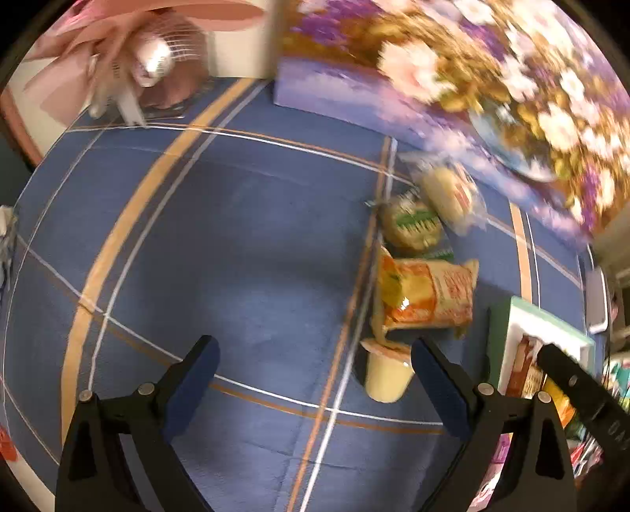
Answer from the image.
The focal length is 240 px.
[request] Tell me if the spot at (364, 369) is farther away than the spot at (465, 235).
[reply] no
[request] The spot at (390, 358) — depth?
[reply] around 13.8 centimeters
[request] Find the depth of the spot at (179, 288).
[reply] around 16.9 centimeters
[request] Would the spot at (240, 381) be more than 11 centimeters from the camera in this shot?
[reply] yes
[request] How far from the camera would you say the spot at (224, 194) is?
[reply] around 20.2 centimeters
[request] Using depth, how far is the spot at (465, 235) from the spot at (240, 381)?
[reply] around 25.0 centimeters
